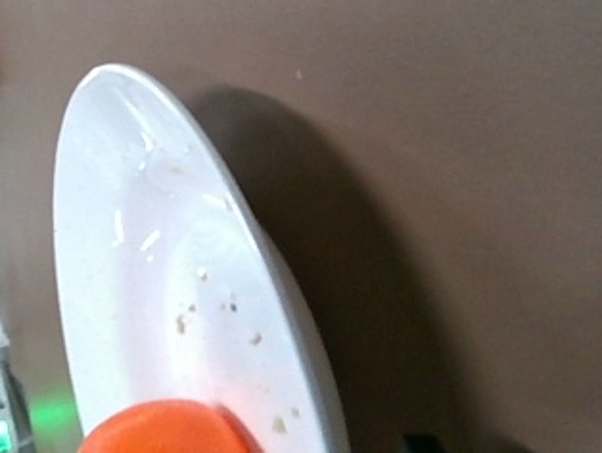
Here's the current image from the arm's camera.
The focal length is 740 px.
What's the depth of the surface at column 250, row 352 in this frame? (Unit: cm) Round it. 22 cm from the camera.
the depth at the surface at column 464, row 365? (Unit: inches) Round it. That's 6 in.
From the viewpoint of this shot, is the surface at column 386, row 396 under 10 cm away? No
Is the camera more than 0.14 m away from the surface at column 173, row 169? Yes
